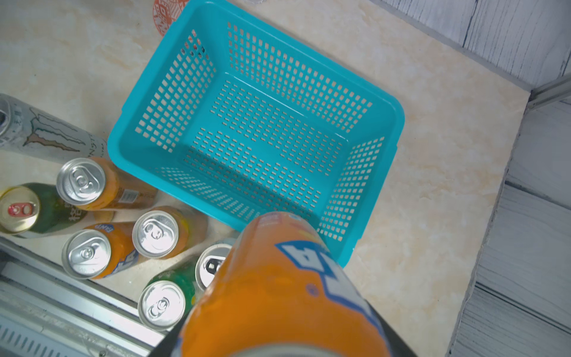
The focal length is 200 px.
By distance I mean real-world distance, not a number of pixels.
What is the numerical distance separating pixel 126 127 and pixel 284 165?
0.785 feet

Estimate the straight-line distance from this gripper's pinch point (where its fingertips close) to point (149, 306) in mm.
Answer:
229

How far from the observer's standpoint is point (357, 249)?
1.236 feet

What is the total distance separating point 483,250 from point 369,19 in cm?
52.1

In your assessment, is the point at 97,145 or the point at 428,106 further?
the point at 428,106

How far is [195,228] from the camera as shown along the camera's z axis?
28.9cm

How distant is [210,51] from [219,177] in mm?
195

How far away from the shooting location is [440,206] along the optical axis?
398 mm

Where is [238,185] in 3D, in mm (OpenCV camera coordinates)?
(-78, -5, 366)

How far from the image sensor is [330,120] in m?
0.373

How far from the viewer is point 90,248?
232mm

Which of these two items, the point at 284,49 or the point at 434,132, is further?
the point at 434,132

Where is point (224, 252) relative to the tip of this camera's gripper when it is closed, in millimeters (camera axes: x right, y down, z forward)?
(-64, 16, 127)

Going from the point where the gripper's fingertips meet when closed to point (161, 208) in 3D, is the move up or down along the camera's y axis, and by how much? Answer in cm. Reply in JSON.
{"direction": "up", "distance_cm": 2.7}

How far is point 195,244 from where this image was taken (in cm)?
30.7

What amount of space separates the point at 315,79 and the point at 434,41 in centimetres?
32.8

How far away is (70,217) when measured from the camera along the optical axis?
0.260m

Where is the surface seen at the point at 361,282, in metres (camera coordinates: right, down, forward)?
(0.149, 0.164, 0.372)

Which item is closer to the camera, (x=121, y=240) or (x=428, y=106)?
(x=121, y=240)

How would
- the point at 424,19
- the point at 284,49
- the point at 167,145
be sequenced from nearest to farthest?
the point at 284,49, the point at 167,145, the point at 424,19

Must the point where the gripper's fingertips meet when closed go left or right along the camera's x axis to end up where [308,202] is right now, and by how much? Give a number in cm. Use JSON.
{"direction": "right", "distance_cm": 5.0}

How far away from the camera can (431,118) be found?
1.360 ft

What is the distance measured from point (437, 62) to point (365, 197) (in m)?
0.374

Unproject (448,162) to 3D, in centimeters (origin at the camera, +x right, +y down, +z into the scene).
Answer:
(34.2, -5.0, 40.8)

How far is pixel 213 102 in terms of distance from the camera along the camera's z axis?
14.77 inches

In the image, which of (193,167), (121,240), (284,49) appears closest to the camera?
(121,240)

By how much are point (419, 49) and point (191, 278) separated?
592 mm
